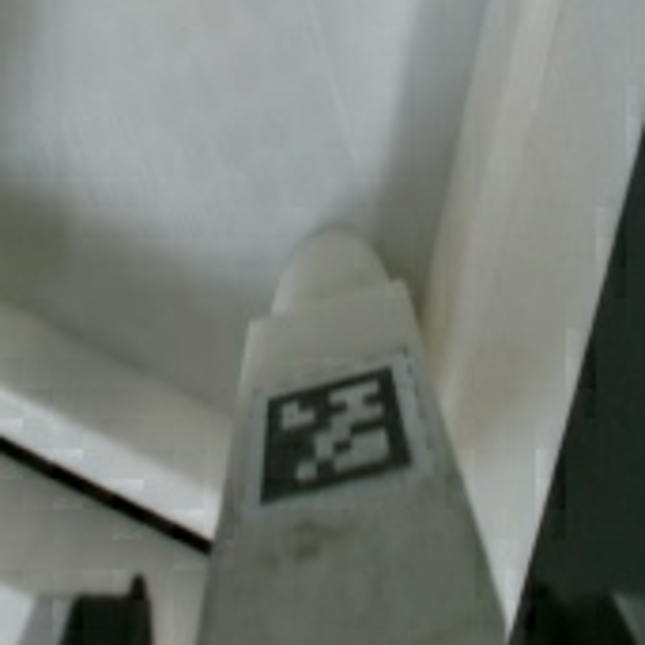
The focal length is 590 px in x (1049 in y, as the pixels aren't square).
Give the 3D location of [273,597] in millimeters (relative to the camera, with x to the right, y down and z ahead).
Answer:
(-5, 17, 65)

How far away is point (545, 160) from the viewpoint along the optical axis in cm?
11.8

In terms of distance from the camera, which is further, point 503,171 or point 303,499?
point 503,171

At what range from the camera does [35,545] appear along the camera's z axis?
147 mm

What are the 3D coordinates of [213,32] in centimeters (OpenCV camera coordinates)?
(-2.6, -3.8, 13.8)

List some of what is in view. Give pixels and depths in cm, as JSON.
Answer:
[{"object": "small white plastic stubby leg", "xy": [333, 473], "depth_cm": 7.8}, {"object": "large white square plastic tray", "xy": [99, 247], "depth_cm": 14.6}]

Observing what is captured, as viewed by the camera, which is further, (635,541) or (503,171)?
(635,541)

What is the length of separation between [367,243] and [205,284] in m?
0.04

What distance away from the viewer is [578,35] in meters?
0.11

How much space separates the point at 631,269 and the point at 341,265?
2.84 inches

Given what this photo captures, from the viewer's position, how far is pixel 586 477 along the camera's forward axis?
6.24 inches

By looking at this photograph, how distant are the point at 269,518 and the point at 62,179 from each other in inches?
3.77

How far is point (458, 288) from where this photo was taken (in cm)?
12.3

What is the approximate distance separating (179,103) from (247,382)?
0.06 metres

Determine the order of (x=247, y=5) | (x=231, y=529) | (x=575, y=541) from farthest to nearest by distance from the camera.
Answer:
(x=575, y=541), (x=247, y=5), (x=231, y=529)

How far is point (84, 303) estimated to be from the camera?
5.84 inches

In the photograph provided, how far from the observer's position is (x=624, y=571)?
16.3 centimetres

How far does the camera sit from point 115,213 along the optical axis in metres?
0.14
